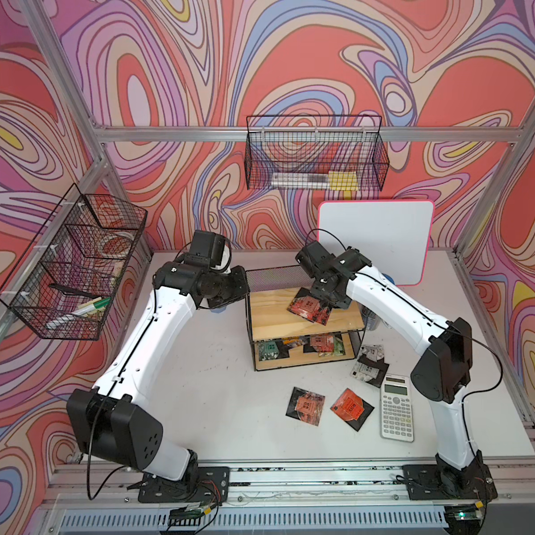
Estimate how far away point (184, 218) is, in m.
1.15
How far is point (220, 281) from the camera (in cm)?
65.2
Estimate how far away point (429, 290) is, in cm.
111.4
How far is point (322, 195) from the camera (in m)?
1.10
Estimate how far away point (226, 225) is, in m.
1.18
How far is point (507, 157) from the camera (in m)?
0.96
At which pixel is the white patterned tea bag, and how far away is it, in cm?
(370, 366), 92.2 cm
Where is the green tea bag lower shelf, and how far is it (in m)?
(268, 350), 0.946 m
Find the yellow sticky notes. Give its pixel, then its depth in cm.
(337, 177), 92.4 cm
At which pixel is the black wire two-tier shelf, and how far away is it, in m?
(281, 336), 0.803 m
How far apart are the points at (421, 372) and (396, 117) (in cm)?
71.2
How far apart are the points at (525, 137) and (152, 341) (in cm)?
106.7
